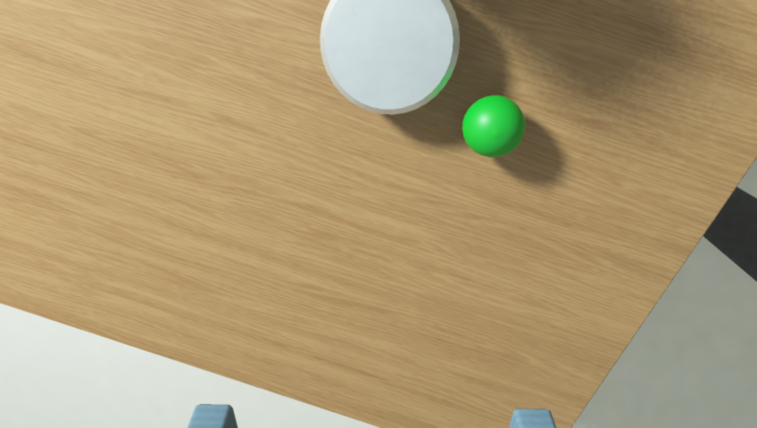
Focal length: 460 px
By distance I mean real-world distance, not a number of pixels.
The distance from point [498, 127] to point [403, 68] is 6.9 centimeters.
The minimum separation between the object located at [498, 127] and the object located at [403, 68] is 2.3 centimeters.
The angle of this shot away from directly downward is 24°.
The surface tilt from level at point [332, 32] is 0°.
